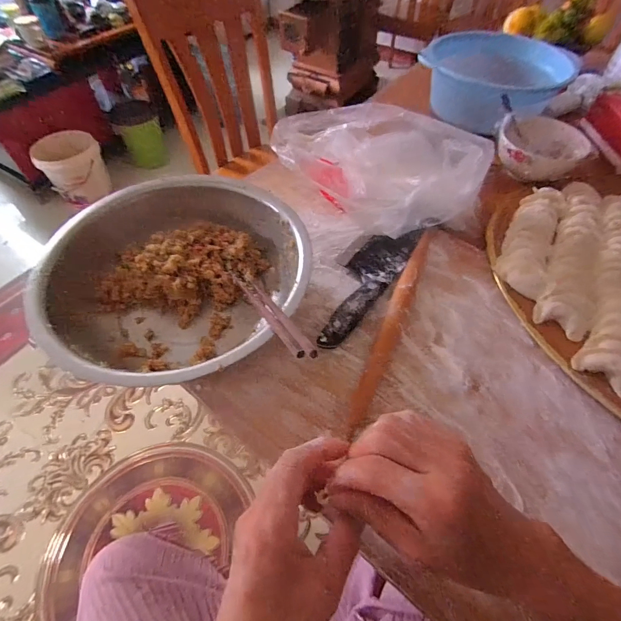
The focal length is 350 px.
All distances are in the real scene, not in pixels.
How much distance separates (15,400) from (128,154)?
1.261 m

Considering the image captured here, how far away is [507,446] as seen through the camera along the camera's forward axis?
1.108ft

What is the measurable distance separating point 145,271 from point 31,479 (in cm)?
101.4

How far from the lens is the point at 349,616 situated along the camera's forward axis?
525 millimetres

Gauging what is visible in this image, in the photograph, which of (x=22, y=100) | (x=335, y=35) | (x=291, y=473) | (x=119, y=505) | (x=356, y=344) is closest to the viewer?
(x=291, y=473)

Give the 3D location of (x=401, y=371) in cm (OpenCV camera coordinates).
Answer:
(9.9, 6.7, 38.1)

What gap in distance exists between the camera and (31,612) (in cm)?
81.8

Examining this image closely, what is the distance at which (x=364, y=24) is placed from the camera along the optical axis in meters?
1.758

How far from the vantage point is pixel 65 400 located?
115.4 cm

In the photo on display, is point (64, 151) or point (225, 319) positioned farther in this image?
point (64, 151)

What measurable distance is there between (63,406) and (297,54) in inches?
75.48

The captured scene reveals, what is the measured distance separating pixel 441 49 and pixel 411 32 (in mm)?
1911

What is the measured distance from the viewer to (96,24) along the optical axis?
157.8 cm

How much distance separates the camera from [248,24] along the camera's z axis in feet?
3.359

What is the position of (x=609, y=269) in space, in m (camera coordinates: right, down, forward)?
(0.390, -0.054, 0.458)

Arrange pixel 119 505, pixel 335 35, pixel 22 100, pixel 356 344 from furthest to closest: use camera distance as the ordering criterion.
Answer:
pixel 335 35, pixel 22 100, pixel 119 505, pixel 356 344

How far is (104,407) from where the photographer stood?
1106 mm

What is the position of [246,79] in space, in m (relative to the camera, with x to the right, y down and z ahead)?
(-0.203, -0.730, 1.109)

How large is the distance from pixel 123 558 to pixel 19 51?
6.262ft

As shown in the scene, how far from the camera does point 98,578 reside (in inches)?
19.46

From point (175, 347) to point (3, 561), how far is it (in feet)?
3.268

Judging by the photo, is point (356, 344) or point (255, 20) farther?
point (255, 20)

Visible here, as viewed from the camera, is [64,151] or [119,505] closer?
[119,505]
